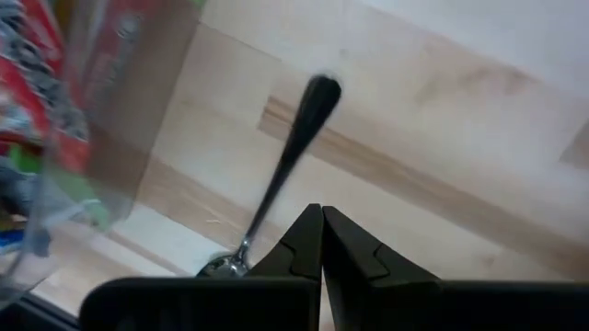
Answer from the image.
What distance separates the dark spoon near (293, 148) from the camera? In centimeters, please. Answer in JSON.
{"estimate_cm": 18.6}
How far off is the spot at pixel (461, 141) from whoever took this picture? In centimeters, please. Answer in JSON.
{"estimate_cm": 16.5}
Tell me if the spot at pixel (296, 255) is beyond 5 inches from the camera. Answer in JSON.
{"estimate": false}
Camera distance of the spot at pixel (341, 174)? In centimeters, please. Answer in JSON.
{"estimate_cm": 18.4}
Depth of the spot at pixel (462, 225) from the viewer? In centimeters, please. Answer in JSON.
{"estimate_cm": 17.7}
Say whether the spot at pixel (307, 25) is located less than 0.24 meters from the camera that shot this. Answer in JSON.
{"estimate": true}
